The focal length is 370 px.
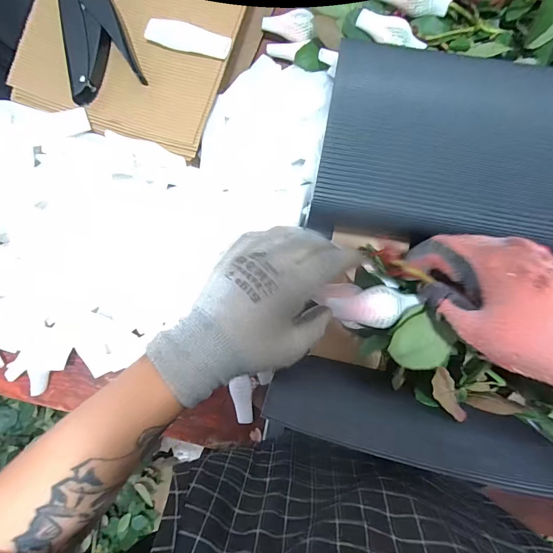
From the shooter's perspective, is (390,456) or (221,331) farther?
(221,331)

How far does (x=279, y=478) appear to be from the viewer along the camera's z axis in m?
0.248

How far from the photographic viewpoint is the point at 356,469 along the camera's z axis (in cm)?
26.3

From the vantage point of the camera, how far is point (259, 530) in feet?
0.655

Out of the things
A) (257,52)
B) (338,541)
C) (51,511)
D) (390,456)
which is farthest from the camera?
(257,52)

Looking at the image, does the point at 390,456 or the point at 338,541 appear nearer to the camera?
the point at 338,541

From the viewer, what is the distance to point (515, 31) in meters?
0.394

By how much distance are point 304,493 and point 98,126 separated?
0.394 m

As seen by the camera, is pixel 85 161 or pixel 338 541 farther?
pixel 85 161

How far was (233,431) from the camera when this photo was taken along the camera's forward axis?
1.510 feet

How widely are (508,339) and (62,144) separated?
1.438 feet

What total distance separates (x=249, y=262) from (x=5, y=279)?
334mm

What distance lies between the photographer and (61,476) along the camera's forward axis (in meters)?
0.238

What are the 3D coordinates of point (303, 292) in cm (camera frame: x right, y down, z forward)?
(1.8, 1.1, 24.7)

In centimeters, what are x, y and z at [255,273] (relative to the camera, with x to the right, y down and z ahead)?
(-1.4, -0.2, 24.9)

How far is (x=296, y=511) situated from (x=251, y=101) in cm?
37.1

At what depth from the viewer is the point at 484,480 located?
0.208 m

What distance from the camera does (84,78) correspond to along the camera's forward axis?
1.207 feet

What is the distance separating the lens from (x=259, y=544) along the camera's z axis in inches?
7.48

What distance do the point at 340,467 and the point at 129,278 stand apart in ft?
0.972

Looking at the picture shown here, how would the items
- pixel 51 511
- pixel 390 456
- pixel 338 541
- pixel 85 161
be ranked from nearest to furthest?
pixel 338 541 → pixel 390 456 → pixel 51 511 → pixel 85 161

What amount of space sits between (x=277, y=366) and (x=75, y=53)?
0.368 metres

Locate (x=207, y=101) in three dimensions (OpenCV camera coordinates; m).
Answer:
(-0.070, -0.176, 0.370)
